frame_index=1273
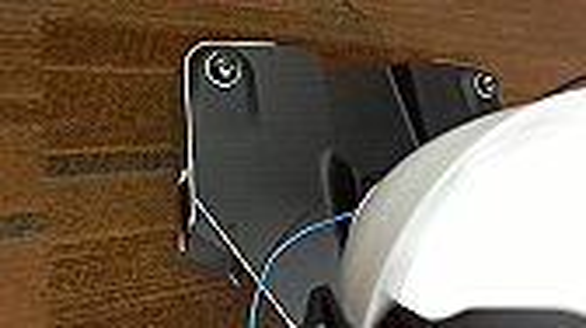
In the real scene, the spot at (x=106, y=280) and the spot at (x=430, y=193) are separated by 67 cm, point to point.
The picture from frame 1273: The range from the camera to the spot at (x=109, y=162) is 66 cm.
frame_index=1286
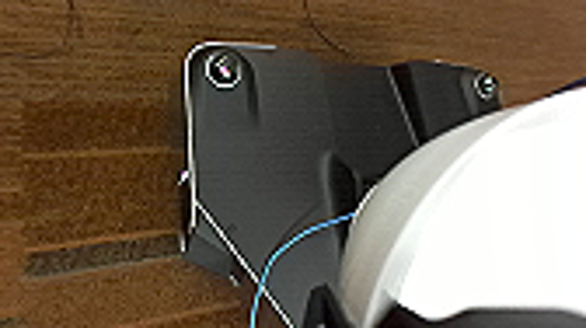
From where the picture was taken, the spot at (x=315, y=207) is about 46 cm away.
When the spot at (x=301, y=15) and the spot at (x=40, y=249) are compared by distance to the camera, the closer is the spot at (x=40, y=249).
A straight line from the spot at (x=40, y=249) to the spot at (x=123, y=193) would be 17 cm long.
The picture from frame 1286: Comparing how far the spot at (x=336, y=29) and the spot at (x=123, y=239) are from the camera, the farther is the spot at (x=336, y=29).
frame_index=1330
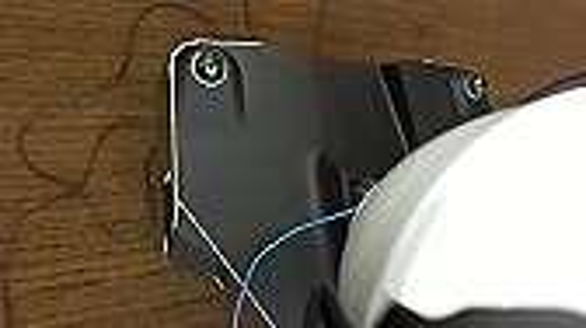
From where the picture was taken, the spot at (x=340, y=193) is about 44 cm away.
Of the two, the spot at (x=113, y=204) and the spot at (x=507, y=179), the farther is the spot at (x=113, y=204).
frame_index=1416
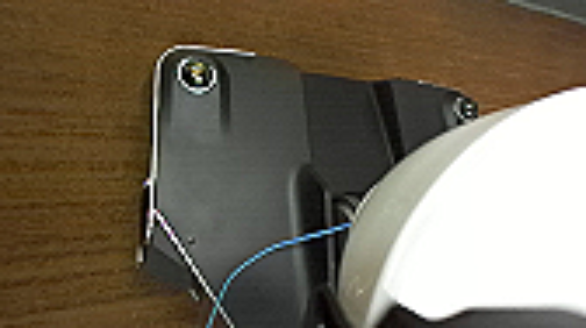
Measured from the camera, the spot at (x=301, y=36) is 71 cm away.
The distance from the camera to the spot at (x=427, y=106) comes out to 63 cm.
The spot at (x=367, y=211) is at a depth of 13 cm.
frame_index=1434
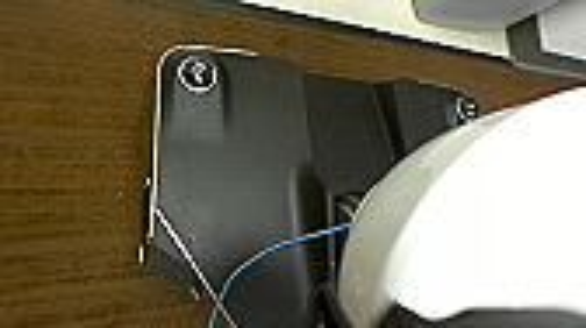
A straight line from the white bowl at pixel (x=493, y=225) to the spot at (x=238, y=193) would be 34 cm long.
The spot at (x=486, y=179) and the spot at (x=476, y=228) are 2 cm apart.
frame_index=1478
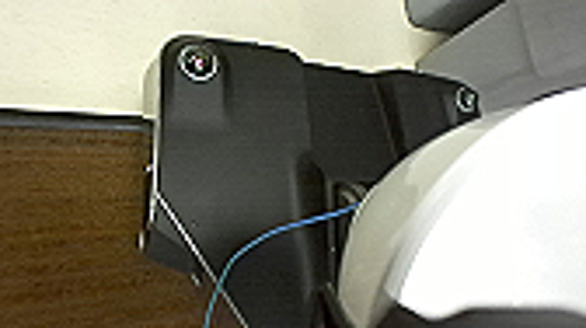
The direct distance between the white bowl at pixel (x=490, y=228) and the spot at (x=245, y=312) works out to 32 cm.
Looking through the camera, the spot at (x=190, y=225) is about 40 cm away.
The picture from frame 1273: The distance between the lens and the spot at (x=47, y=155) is 63 cm.
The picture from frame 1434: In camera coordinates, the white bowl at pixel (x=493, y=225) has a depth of 13 cm.
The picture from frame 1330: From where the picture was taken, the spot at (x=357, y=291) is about 15 cm away.
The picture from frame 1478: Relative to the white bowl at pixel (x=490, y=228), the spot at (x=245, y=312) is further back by 24 cm.
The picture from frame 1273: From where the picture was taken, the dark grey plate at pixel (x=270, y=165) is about 46 cm away.
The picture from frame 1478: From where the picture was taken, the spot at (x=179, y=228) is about 40 cm away.
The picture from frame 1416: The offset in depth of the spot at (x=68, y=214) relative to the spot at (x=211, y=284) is 12 cm.
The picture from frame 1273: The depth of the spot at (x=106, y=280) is 62 cm.
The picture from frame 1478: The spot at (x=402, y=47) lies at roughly 100 cm from the camera.
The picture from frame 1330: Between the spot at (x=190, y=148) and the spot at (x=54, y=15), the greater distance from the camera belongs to the spot at (x=54, y=15).
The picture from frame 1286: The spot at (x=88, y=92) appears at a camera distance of 67 cm.
